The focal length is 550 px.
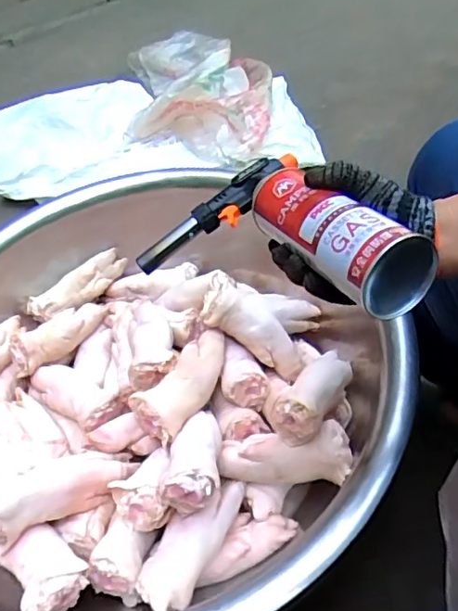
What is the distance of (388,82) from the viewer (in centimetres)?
149.4

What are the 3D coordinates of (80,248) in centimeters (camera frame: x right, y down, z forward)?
(-27.7, -10.7, 100.3)

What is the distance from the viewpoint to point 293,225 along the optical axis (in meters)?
0.443

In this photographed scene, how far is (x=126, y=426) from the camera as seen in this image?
0.716 meters

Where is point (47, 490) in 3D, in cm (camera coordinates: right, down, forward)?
(-20.6, 21.0, 62.5)

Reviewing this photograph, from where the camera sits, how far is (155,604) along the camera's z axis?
60.1 cm

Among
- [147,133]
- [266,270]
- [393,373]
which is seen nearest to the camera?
[393,373]

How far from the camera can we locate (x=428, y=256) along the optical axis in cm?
38.9

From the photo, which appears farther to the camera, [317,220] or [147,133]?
[147,133]

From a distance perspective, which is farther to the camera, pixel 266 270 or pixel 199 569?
pixel 266 270

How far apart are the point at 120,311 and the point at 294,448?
1.316 ft

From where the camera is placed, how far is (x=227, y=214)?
0.532 m

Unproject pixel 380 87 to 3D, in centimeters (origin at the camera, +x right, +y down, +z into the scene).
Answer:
(40.9, -58.9, 146.8)

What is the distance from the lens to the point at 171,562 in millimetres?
628

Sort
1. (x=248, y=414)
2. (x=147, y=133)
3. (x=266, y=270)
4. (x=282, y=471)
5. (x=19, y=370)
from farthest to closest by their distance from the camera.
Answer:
(x=147, y=133)
(x=266, y=270)
(x=19, y=370)
(x=248, y=414)
(x=282, y=471)

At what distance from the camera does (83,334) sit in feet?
2.993

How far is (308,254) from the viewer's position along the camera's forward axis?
1.408ft

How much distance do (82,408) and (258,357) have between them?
259 millimetres

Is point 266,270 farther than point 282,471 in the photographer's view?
Yes

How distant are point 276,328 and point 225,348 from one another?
0.081m

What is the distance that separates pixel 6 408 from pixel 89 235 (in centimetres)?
34.8

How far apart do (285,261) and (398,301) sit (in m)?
0.097

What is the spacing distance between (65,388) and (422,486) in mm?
502
